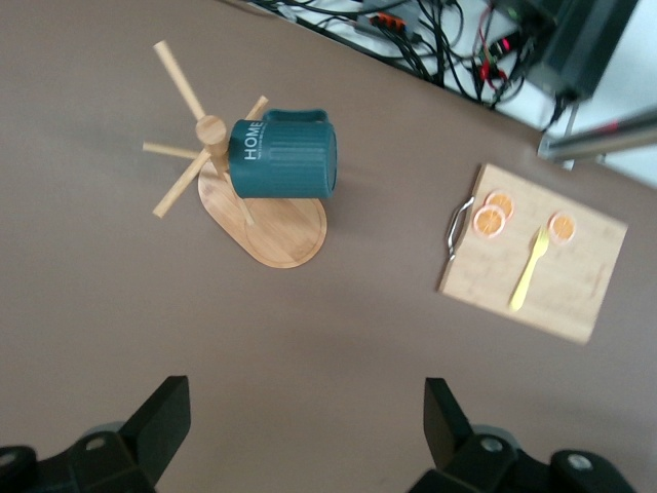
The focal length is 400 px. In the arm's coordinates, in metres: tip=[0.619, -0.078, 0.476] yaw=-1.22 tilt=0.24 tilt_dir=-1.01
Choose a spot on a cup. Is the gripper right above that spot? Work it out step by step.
Cup: at (288, 156)
Where the gripper would land: (256, 280)
Offset right in the picture ≈ 0.024 m
Offset up in the picture ≈ 0.145 m
Picture right, in the arm's axes = (cos(yaw), sin(yaw)) = (cos(-1.22), sin(-1.22)) = (0.344, -0.939)
Picture up, in the arm's axes = (-sin(yaw), cos(yaw)) = (0.939, 0.344)
Move = offset right × picture right + offset up × picture up = 0.024 × (0.344, -0.939) + 0.145 × (0.939, 0.344) = (0.144, 0.027) m
Goal = tip + move = (0.619, -0.078) + (0.144, 0.027) = (0.763, -0.051) m
Distance to move = √(0.144² + 0.027²) = 0.147 m
Lined up (within 0.02 m)? 0.147 ≥ 0.02, so no
